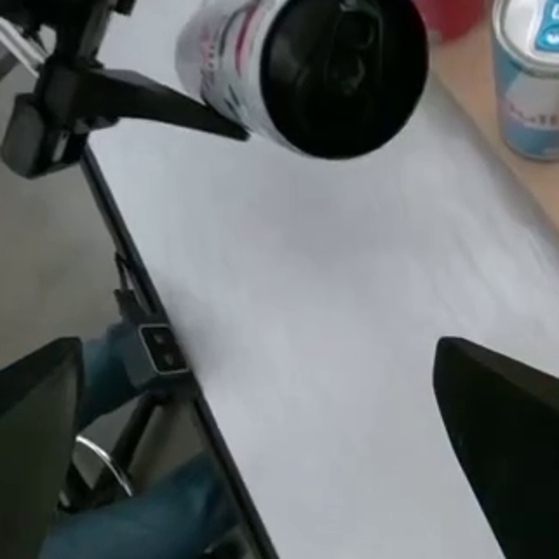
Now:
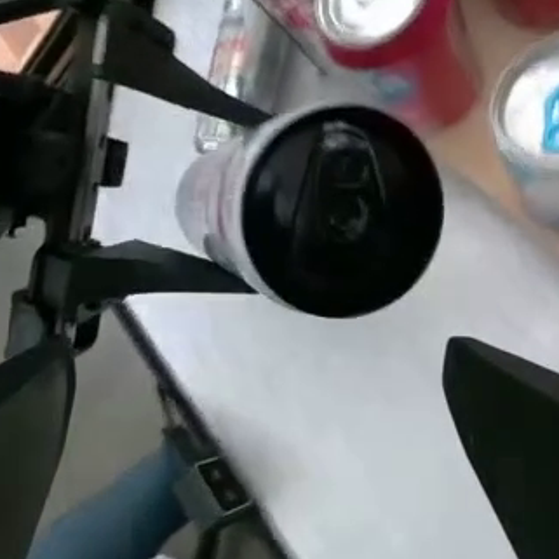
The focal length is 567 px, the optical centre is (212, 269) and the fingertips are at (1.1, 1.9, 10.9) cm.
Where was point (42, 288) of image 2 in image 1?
[46, 94]
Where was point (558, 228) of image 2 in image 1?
[524, 156]
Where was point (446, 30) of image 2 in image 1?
out of view
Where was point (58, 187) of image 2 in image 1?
out of view
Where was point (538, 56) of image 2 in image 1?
out of view
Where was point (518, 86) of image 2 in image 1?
out of view
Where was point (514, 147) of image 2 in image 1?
[508, 39]
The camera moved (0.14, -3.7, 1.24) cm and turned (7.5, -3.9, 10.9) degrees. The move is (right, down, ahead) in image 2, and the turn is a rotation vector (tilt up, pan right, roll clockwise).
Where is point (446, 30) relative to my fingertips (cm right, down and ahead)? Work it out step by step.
In image 1: out of view, so can't triangulate
Estimated depth ≈ 26.3 cm
Right of the camera ≈ 11.0 cm
Down from the camera ≈ -11.2 cm
From the fingertips = (right, down, depth) - fingertips = (11.0, -11.2, 26.3) - (1.1, 1.9, 10.9) = (9.9, -13.1, 15.4) cm
If I closed now, would that point be between the fingertips? no
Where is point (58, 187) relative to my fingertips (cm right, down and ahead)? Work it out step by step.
In image 1: out of view, so can't triangulate
Estimated depth ≈ 21.1 cm
Right of the camera = (x - centre x) * depth / focal length = (58 - 212) * 21.1 / 567 = -5.7 cm
Down from the camera = (y - centre y) * depth / focal length = (187 - 269) * 21.1 / 567 = -3.1 cm
From the fingertips = (right, down, depth) - fingertips = (-5.7, -3.1, 21.1) - (1.1, 1.9, 10.9) = (-6.8, -5.0, 10.2) cm
If I closed now, would that point be between the fingertips? no
